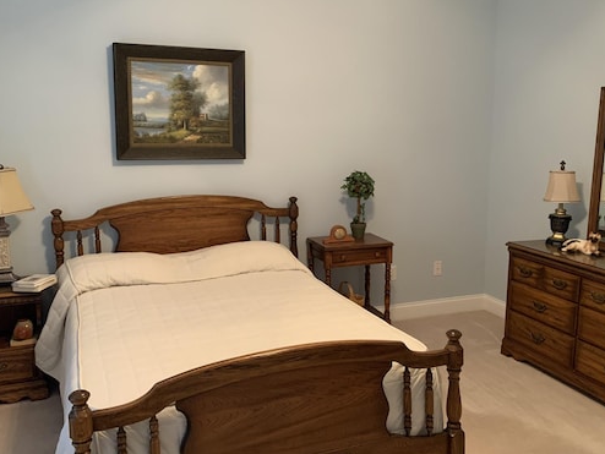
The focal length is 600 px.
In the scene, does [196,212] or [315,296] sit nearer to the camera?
[315,296]

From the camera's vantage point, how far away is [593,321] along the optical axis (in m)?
3.08

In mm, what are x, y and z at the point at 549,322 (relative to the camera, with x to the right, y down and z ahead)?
(1432, 554, 3391)

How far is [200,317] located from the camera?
2751 millimetres

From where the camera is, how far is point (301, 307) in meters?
2.86

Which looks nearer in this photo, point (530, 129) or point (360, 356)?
point (360, 356)

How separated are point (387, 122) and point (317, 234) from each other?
0.94m

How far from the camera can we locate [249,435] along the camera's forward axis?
197cm

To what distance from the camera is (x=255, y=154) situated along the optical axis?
3.93 m

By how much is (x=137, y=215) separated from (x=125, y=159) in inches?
13.6

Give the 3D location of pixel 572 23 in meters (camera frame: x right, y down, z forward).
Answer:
(1.73, -1.30, 3.69)

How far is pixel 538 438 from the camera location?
2.75 m

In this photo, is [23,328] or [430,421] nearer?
[430,421]

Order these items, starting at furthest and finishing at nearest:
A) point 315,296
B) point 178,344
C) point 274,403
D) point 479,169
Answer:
point 479,169 > point 315,296 > point 178,344 > point 274,403

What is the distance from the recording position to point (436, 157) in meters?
4.38

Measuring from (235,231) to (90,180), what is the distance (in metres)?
0.92

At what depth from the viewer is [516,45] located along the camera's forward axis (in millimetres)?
4206

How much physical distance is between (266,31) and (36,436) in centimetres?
263

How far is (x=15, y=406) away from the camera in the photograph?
316 cm

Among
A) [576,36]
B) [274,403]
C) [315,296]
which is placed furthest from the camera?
[576,36]

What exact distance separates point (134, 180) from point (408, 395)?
2.29 metres

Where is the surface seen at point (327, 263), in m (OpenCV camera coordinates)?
(0.16, 0.23, 3.82)

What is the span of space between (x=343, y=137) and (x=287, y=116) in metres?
0.43
